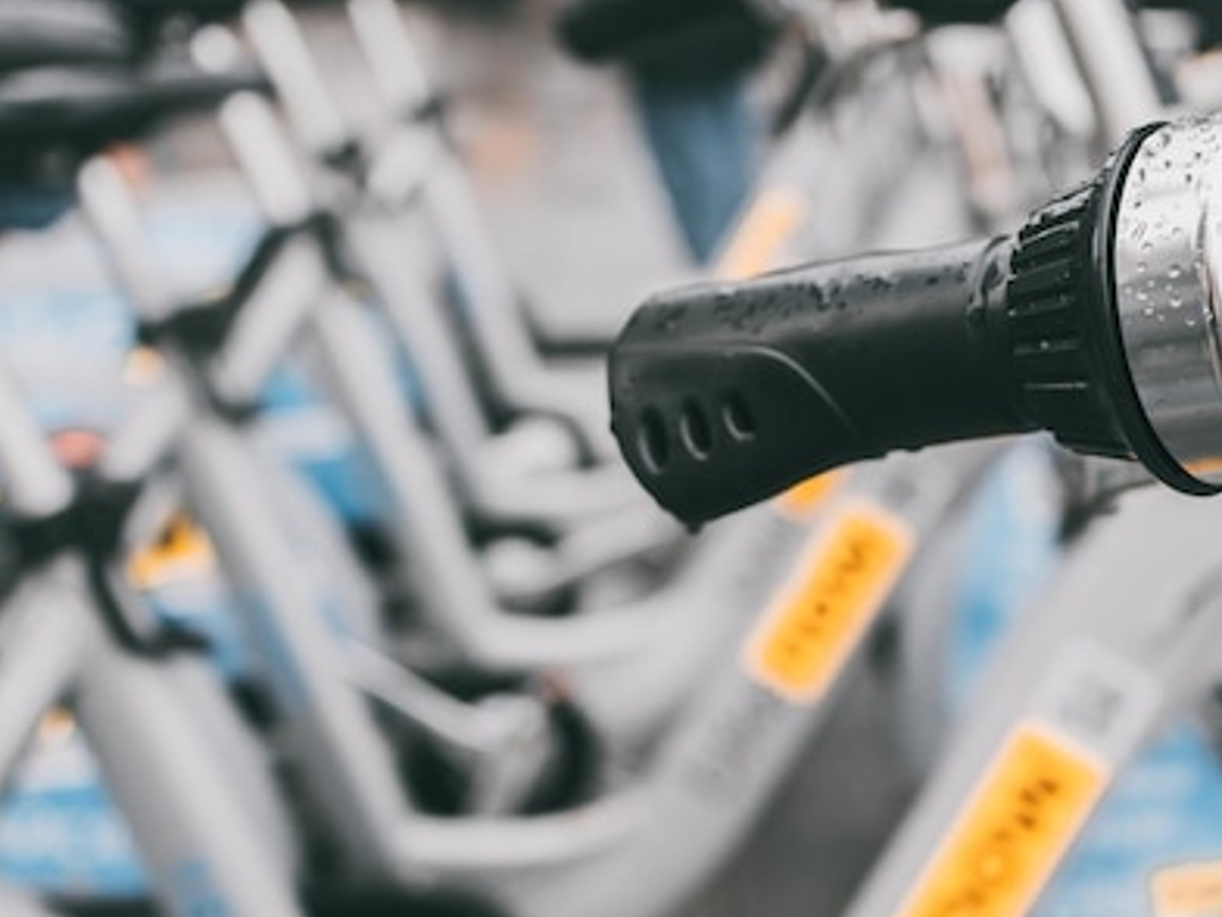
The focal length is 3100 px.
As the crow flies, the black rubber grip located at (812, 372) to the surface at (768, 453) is 2 centimetres.
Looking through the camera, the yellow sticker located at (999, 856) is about 101 centimetres away.
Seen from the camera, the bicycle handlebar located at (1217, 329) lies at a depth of 59 centimetres.
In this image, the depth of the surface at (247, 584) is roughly 136 centimetres.
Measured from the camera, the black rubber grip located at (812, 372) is 65 centimetres away.
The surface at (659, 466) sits 67 centimetres from the camera.
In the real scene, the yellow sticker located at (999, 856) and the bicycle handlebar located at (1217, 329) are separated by 45 centimetres, point to point.
